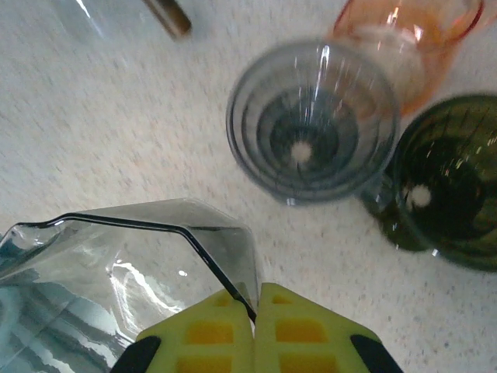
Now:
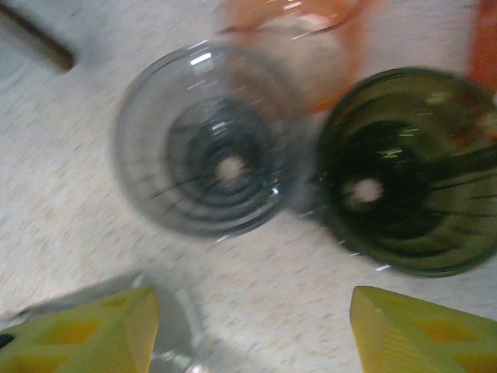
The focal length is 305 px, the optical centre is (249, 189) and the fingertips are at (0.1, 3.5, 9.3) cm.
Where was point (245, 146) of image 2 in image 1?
[325, 134]
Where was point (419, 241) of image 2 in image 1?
[468, 243]
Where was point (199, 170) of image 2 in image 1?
[280, 146]
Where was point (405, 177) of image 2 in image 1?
[461, 189]
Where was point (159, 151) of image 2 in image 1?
[257, 121]
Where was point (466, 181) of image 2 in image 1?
out of view
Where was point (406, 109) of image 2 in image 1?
[477, 131]
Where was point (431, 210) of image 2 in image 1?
[483, 220]
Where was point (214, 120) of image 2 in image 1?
[305, 106]
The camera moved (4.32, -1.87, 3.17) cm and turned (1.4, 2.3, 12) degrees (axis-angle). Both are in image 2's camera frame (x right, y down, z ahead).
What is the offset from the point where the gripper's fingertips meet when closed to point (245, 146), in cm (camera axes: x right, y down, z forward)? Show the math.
In image 1: (325, 134)
Lens distortion: small
Without the rotation = (325, 134) rotated by (-1.4, -2.3, -12) degrees = (300, 129)
Shift in x = 300 − 245 = 55 px
Pixels from centre = 300 − 249 = 51 px
Depth = (focal length × move right − pixels from centre × move ahead) ÷ shift = (305 × 4.32 − 51 × 3.17) ÷ 55 = (1317.6 − 161.67) ÷ 55 = 1155.93 ÷ 55 = 21.0 cm
Right of the camera = (x − centre x) × depth ÷ focal length = (245 − 249) × 21.0 ÷ 305 = -0.3 cm
Down from the camera = (y − centre y) × depth ÷ focal length = (146 − 189) × 21.0 ÷ 305 = -3.0 cm
Offset = (right, down, depth) − fingertips = (-0.3, -3.0, 21.0) − (0.1, 3.5, 9.3) = (-0.4, -6.5, 11.7) cm
If I closed now, would that point be between the fingertips? no
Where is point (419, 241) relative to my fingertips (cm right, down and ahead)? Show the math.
In image 1: (468, 243)
Lens distortion: small
Without the rotation = (468, 243) rotated by (-1.4, -2.3, -12) degrees = (458, 205)
Shift in x = 458 − 419 = 39 px
Pixels from centre = 458 − 249 = 209 px
Depth = (focal length × move right − pixels from centre × move ahead) ÷ shift = (305 × 4.32 − 209 × 3.17) ÷ 39 = (1317.6 − 662.53) ÷ 39 = 655.07 ÷ 39 = 16.8 cm
Right of the camera = (x − centre x) × depth ÷ focal length = (419 − 249) × 16.8 ÷ 305 = 9.4 cm
Down from the camera = (y − centre y) × depth ÷ focal length = (241 − 189) × 16.8 ÷ 305 = 2.9 cm
Offset = (right, down, depth) − fingertips = (9.4, 2.9, 16.8) − (0.1, 3.5, 9.3) = (9.3, -0.6, 7.5) cm
If I closed now, would that point be between the fingertips? no
